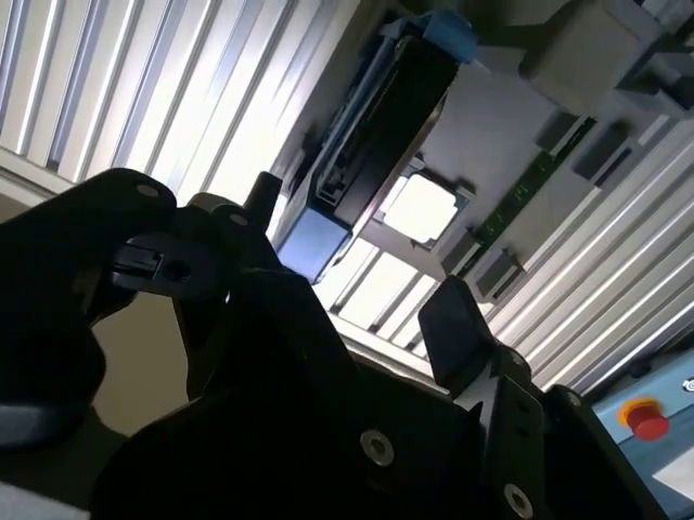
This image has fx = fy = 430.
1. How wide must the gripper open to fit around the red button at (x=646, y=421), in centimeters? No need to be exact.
3
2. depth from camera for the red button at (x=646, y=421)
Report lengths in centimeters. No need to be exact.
36
